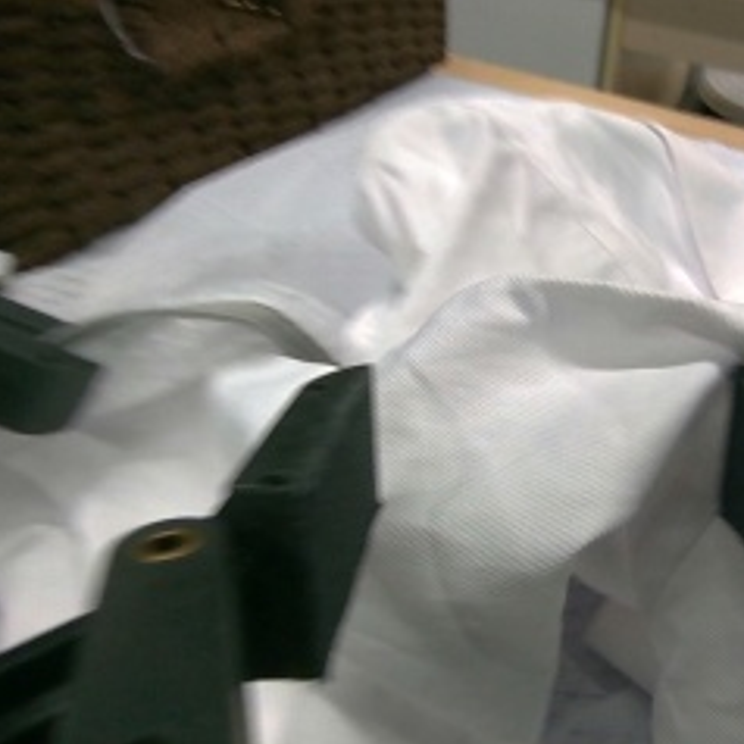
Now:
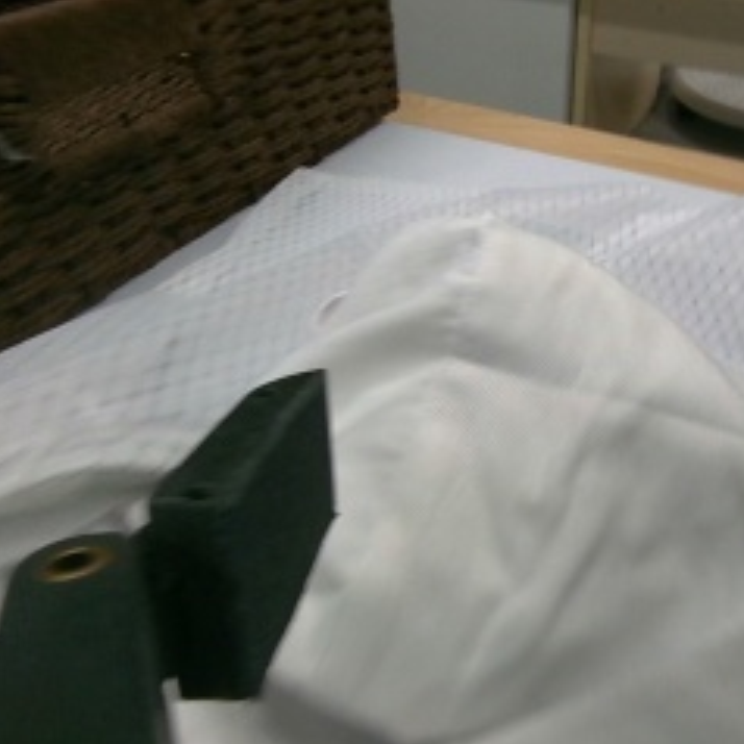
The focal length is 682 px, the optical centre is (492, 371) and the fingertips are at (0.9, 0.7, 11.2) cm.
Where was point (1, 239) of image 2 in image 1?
[114, 128]
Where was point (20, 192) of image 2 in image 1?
[137, 89]
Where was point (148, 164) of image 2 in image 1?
[234, 82]
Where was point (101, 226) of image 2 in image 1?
[193, 131]
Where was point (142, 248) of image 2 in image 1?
[222, 155]
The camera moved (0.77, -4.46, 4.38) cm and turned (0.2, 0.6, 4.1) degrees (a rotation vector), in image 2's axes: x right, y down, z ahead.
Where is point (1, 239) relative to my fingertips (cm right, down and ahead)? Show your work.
Match in image 1: (114, 128)
Lens distortion: small
With the camera's turn undone = (114, 128) rotated by (-0.2, -0.6, -4.1) degrees = (89, 157)
Disparity in x = 89 - 1 = 88 px
Pixels from centre = 89 - 492 = -403 px
Depth = (focal length × move right - pixels from centre × move ahead) / disparity = (682 × 0.77 - (-403) × 4.38) / 88 = (525.14 - (-1765.14)) / 88 = 2290.28 / 88 = 26.0 cm
Right of the camera ≈ -18.9 cm
Down from the camera ≈ -5.1 cm
Offset = (right, down, depth) - fingertips = (-18.9, -5.1, 26.0) - (0.9, 0.7, 11.2) = (-19.8, -5.8, 14.8) cm
Would the fingertips close on that exact spot? no
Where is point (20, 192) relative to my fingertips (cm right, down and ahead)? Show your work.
Match in image 1: (137, 89)
Lens distortion: small
With the camera's turn undone = (137, 89) rotated by (-0.2, -0.6, -4.1) degrees = (109, 117)
Disparity in x = 109 - 20 = 89 px
Pixels from centre = 109 - 492 = -383 px
Depth = (focal length × move right - pixels from centre × move ahead) / disparity = (682 × 0.77 - (-383) × 4.38) / 89 = (525.14 - (-1677.54)) / 89 = 2202.68 / 89 = 24.7 cm
Right of the camera ≈ -17.3 cm
Down from the camera ≈ -6.6 cm
Offset = (right, down, depth) - fingertips = (-17.3, -6.6, 24.7) - (0.9, 0.7, 11.2) = (-18.2, -7.3, 13.5) cm
Would the fingertips close on that exact spot? no
